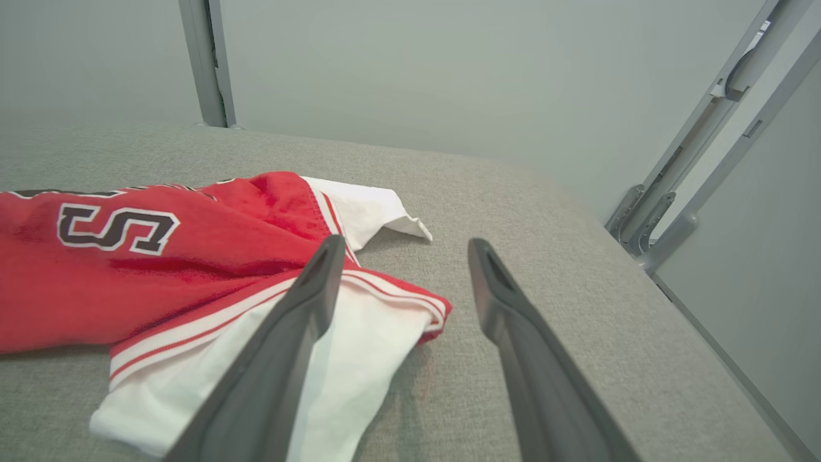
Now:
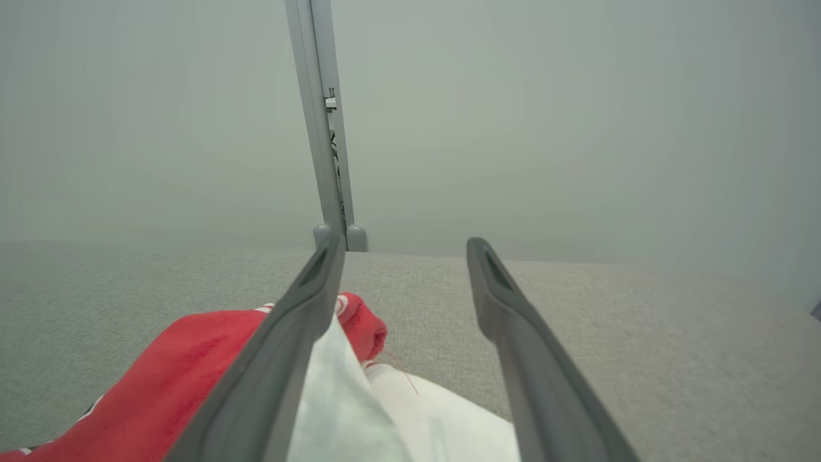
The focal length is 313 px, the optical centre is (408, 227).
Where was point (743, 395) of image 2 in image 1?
[493, 205]
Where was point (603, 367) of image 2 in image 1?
[404, 186]
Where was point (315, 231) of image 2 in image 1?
[196, 125]
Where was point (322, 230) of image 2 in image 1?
[202, 126]
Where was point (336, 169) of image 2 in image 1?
[212, 59]
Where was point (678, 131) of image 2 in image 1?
[517, 56]
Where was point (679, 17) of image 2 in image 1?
out of view
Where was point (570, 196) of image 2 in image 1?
[434, 106]
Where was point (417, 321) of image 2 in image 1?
[266, 157]
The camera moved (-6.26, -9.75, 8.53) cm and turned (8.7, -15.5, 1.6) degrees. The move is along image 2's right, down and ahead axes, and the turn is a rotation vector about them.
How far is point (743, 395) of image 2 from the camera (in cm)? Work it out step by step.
In image 1: (493, 205)
Lens distortion: too large to triangulate
Depth ≈ 20.1 cm
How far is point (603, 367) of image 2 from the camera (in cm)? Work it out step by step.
In image 1: (404, 186)
Lens distortion: small
With the camera's turn undone = (404, 186) rotated by (-8.7, 15.5, -1.6) degrees = (490, 232)
Disparity in y = 232 − 367 = -135 px
Pixels from centre = 232 − 227 = 5 px
Depth = (focal length × move down − pixels from centre × move ahead) / disparity = (313 × (-9.75) − 5 × 8.53) / (-135) = (-3051.75 − 42.65) / (-135) = -3094.4 / (-135) = 22.9 cm
